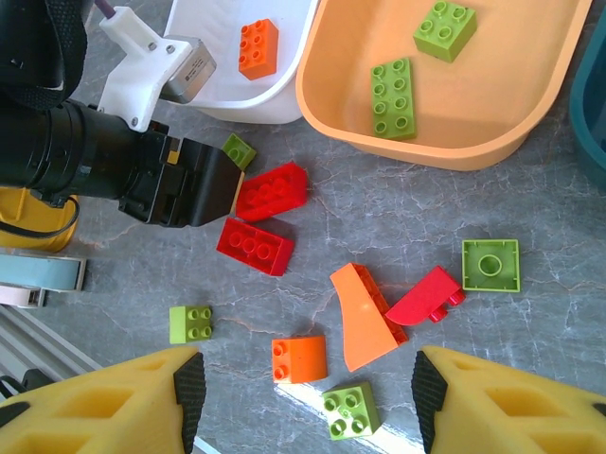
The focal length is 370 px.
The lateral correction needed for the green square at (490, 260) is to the right.
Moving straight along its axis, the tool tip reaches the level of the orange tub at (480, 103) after 206 millimetres.
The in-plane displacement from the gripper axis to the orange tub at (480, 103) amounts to 124 millimetres right and 35 millimetres up.
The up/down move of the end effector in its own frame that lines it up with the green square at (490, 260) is 48 millimetres down.
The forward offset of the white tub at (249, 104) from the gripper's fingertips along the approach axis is 226 millimetres.
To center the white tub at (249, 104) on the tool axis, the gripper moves 44 millimetres left and 31 millimetres up.
